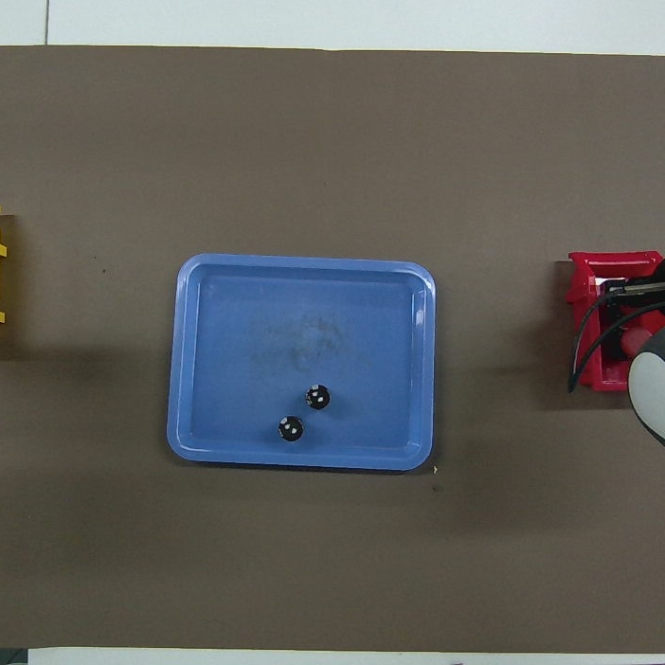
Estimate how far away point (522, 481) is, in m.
0.838
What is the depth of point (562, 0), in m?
0.913
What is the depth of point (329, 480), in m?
0.838
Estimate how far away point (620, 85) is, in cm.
89.0
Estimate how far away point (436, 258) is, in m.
0.870
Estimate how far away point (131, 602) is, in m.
0.816
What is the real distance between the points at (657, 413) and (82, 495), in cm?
67.4
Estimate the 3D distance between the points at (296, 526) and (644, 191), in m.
0.643
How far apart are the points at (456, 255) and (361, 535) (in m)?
0.387
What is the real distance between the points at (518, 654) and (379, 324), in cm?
44.8
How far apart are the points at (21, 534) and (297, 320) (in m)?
0.441
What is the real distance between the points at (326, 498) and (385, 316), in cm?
24.8
